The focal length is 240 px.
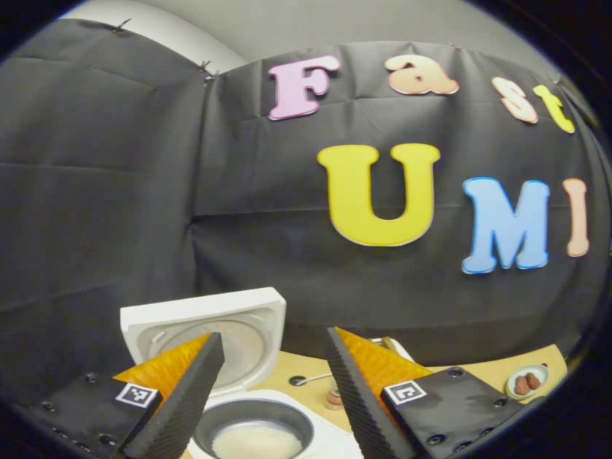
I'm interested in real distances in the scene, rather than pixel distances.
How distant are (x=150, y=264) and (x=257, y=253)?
384mm

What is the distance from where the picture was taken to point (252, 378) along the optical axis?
15.09 inches

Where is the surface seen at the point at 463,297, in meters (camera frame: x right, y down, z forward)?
(0.501, 0.231, 0.582)

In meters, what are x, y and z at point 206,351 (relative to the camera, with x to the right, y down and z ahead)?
(-0.053, 0.079, 0.106)

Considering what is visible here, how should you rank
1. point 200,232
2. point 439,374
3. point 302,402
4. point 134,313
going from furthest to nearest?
point 200,232 → point 302,402 → point 134,313 → point 439,374

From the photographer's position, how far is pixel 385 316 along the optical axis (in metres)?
0.66

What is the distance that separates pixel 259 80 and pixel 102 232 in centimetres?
87.7

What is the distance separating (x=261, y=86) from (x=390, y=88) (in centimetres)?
50.0

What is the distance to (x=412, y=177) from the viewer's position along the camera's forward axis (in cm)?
62.5

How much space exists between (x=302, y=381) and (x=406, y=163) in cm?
84.1

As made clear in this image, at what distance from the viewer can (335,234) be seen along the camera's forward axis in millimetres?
698

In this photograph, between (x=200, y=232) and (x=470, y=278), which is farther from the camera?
(x=200, y=232)

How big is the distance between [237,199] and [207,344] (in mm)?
719

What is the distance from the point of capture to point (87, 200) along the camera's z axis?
0.46m

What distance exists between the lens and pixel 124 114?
1.775 ft

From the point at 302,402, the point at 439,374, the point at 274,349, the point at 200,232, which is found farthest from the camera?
the point at 200,232

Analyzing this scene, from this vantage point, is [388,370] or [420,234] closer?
[388,370]

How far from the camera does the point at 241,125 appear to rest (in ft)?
2.57

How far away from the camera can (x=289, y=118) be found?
73.5 cm

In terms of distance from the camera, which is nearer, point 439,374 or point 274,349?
point 439,374

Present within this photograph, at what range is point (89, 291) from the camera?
1.482 ft

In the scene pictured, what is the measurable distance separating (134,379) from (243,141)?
0.86 meters

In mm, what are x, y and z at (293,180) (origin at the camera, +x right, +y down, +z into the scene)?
(-37, -179, 730)
